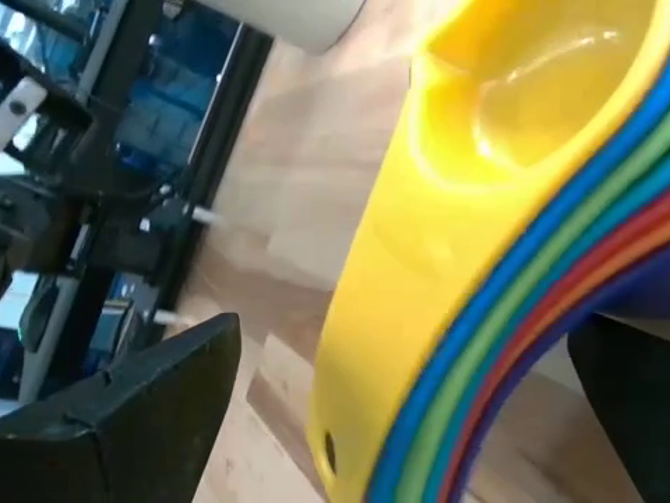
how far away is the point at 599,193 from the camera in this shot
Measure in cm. 6.3 centimeters
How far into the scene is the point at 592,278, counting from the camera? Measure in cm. 6.9 centimeters
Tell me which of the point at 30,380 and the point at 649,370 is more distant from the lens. The point at 30,380
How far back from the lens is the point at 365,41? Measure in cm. 30.2 centimeters
